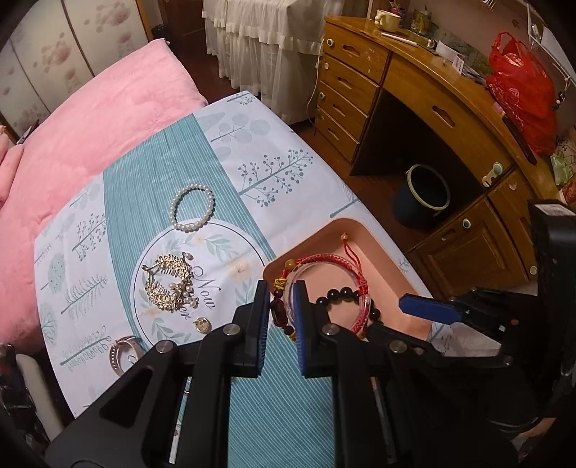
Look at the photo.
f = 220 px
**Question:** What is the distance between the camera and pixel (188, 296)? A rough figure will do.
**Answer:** approx. 0.25 m

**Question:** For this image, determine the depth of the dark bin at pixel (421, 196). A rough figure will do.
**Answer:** approx. 0.90 m

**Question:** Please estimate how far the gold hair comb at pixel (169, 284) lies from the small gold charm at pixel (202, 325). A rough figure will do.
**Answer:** approx. 0.07 m

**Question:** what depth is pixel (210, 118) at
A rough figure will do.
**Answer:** approx. 0.39 m

